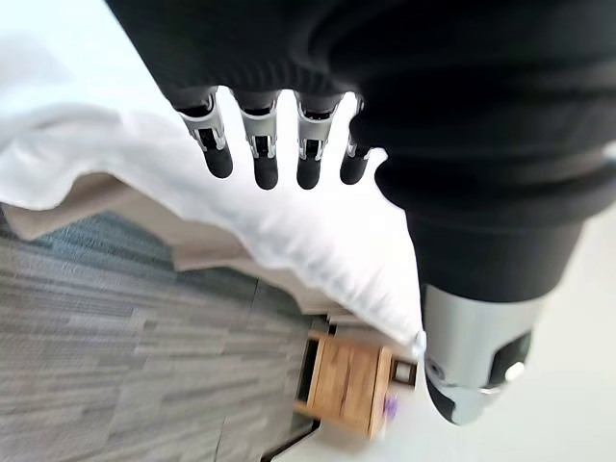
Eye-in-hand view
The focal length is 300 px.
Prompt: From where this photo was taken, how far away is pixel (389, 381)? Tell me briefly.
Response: Its depth is about 1449 millimeters.

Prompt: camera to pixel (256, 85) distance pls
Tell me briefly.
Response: Pixel (256, 85) sits about 79 millimeters away.

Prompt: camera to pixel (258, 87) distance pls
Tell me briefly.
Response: 79 millimeters or so.

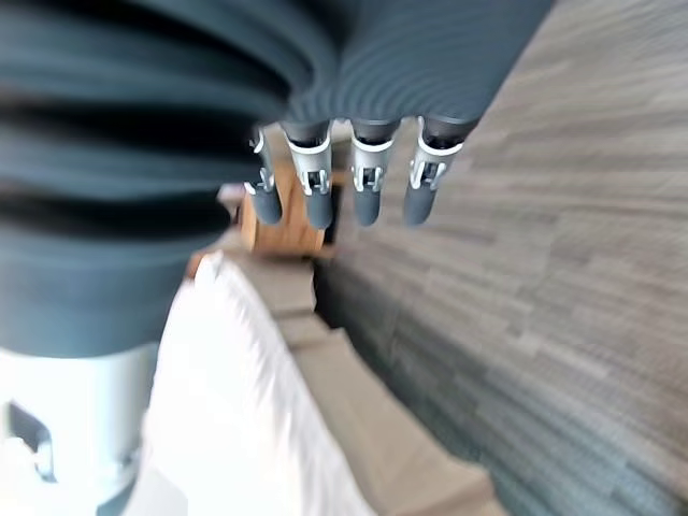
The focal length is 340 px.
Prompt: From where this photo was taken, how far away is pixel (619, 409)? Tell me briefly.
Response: Its depth is about 581 millimeters.

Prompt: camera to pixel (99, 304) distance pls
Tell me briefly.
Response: Pixel (99, 304) sits about 76 millimeters away.

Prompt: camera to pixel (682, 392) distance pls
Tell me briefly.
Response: 509 millimeters or so.

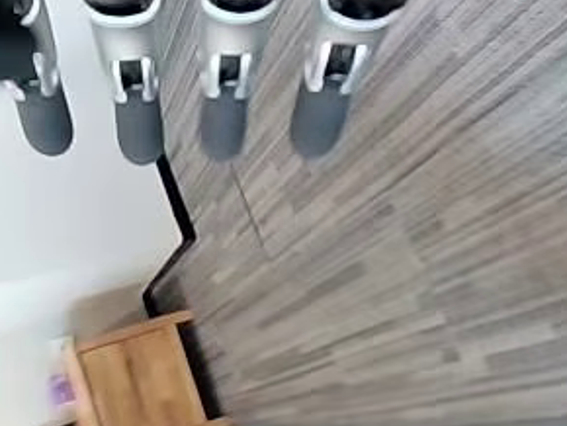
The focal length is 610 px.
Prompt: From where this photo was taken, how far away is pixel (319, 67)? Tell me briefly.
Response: Its depth is about 137 millimeters.

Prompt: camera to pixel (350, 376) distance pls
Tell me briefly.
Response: Pixel (350, 376) sits about 1200 millimeters away.

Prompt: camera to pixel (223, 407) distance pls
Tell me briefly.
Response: 1673 millimeters or so.

